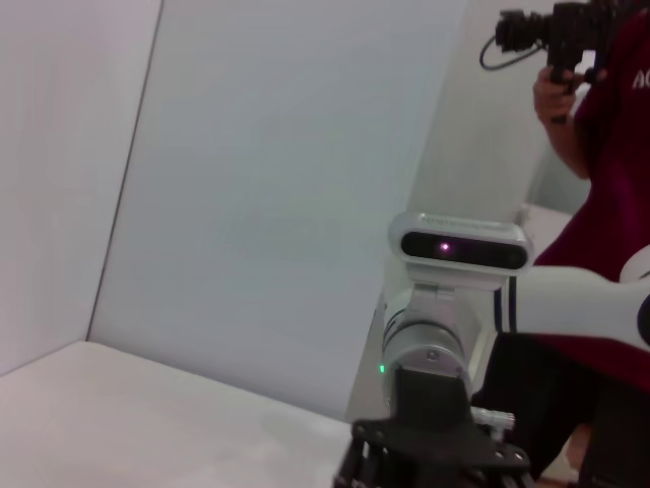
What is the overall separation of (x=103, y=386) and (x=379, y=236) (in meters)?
0.408

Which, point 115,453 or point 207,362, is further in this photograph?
point 207,362

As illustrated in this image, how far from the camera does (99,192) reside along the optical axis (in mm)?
851

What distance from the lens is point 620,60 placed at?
1021mm

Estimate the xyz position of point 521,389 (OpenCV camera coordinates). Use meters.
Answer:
(0.359, 0.253, 1.101)

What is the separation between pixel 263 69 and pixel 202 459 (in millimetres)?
510

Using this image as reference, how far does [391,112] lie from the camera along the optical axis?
2.765 ft

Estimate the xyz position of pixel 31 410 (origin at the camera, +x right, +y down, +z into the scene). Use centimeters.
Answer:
(-31.0, 17.7, 67.7)

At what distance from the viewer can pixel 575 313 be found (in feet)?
1.706

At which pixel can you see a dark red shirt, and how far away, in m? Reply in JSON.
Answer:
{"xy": [609, 203], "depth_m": 1.008}

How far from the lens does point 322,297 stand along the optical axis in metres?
0.868

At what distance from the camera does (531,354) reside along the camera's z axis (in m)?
1.089

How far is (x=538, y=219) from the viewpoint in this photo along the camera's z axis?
6.362ft

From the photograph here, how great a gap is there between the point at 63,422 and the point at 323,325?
1.159 feet

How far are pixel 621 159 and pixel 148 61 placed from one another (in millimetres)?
742

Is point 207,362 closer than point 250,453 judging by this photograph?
No

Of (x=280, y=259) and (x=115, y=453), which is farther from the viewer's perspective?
(x=280, y=259)

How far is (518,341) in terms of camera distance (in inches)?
43.70
